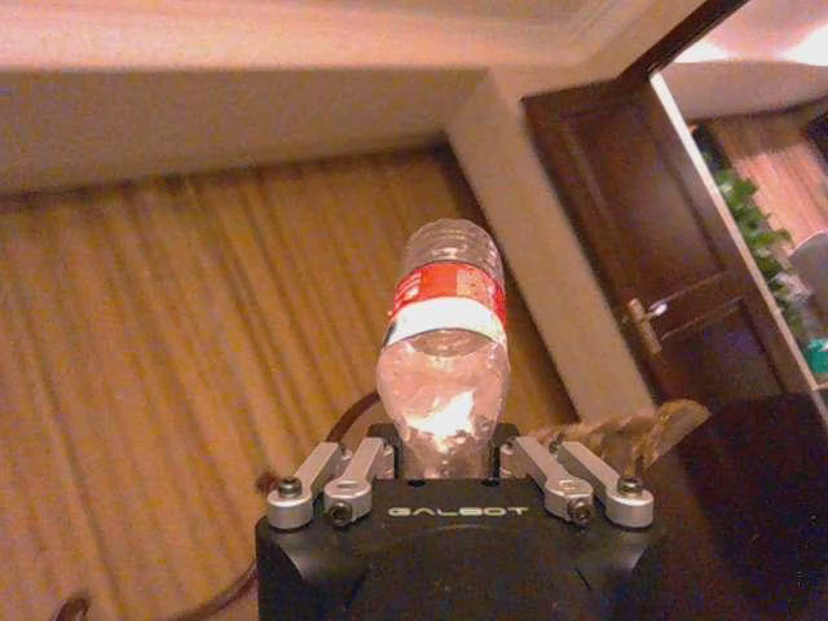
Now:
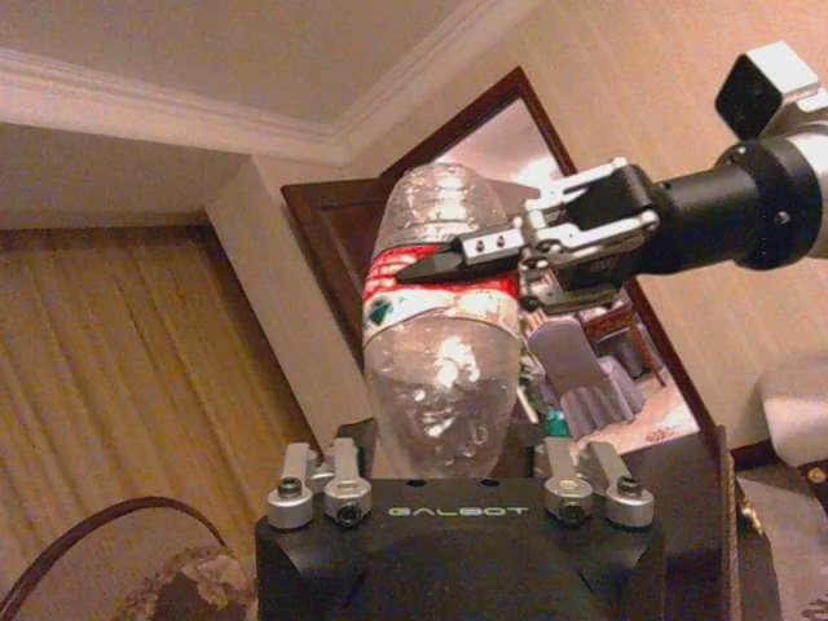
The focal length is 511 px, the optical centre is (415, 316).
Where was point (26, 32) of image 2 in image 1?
out of view
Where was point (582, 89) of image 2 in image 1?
out of view
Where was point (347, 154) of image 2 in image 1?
[584, 54]
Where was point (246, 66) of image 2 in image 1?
out of view
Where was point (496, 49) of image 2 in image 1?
out of view
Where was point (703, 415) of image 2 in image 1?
out of view
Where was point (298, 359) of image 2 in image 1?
[533, 270]
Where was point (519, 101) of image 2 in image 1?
out of view
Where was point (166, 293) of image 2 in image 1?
[412, 209]
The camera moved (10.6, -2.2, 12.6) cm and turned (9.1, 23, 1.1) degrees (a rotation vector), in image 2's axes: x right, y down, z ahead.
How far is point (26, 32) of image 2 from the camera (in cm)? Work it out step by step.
Same point in image 1: out of view, so can't triangulate
Depth ≈ 153.9 cm
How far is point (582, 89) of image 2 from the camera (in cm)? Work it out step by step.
Same point in image 1: out of view, so can't triangulate
Depth ≈ 217.2 cm
